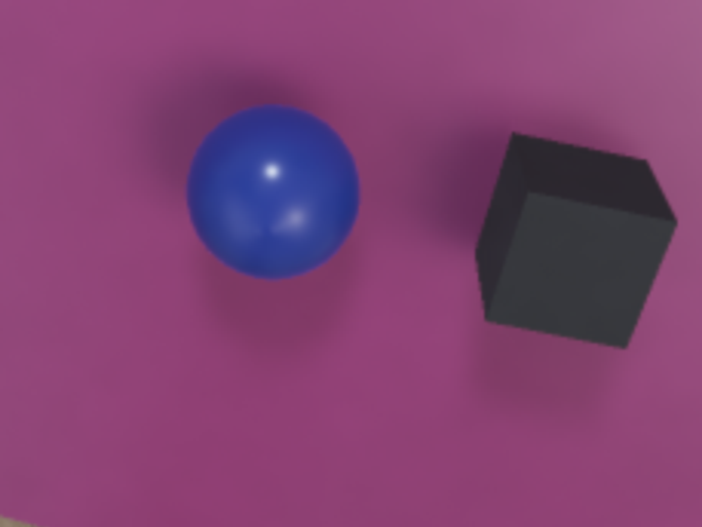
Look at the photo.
Q1. From the camera, how far is the ball near (x=274, y=191)? Use inches.
A1. around 14.0 in

Q2. Looking at this photo, what's the depth of the block near (x=571, y=240)? Use inches.
A2. around 14.6 in

Q3. Work out which of the spot at (x=513, y=430) and the spot at (x=228, y=222) is closer to the camera.
A3. the spot at (x=228, y=222)

Q4. Looking at this photo, what's the depth of the spot at (x=108, y=246)? Use inches.
A4. around 16.8 in

Q5. how far between the block near (x=571, y=240) and the ball near (x=274, y=191)
Use inches.
A5. around 3.7 in

Q6. Guess how far the spot at (x=96, y=332) is from the lens. Use inches.
A6. around 17.5 in

